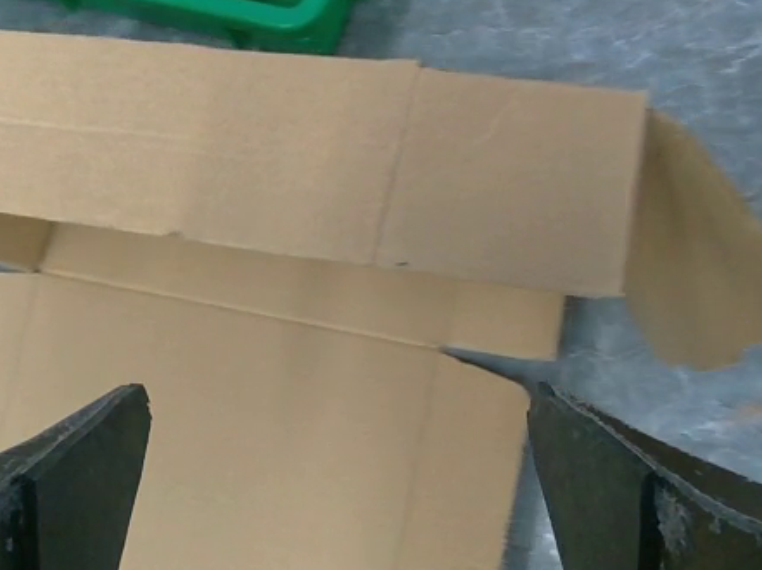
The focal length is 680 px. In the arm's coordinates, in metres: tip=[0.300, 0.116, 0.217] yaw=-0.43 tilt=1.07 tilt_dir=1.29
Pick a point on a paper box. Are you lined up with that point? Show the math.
Paper box: at (258, 237)
Where the gripper would land if lowered vertically: (443, 417)
Error right in the picture ≈ -0.025 m
Error up in the picture ≈ 0.043 m
Picture right, in the arm's axes = (cos(yaw), sin(yaw)) = (cos(-0.43), sin(-0.43)) = (0.909, -0.417)
Picture up, in the arm's axes = (-sin(yaw), cos(yaw)) = (0.417, 0.909)
Move = error right × picture right + error up × picture up = -0.025 × (0.909, -0.417) + 0.043 × (0.417, 0.909) = (-0.005, 0.050) m
New position = tip + move = (0.300, 0.116) + (-0.005, 0.050) = (0.295, 0.166) m
Distance to move = √((-0.005)² + 0.050²) = 0.050 m
Lined up (within 0.02 m)? 0.050 ≥ 0.02, so no
